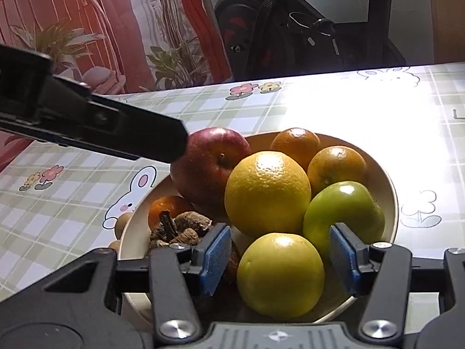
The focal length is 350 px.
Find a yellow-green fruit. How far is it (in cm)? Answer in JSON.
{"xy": [281, 275], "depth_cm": 14.4}
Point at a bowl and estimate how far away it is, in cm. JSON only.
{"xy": [389, 197], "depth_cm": 21.1}
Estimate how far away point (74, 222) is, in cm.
30.6
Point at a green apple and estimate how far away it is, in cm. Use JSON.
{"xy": [343, 210], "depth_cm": 18.3}
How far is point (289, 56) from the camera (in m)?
1.235
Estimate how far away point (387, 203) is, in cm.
21.0
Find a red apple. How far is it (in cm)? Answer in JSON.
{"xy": [207, 164], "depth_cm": 24.6}
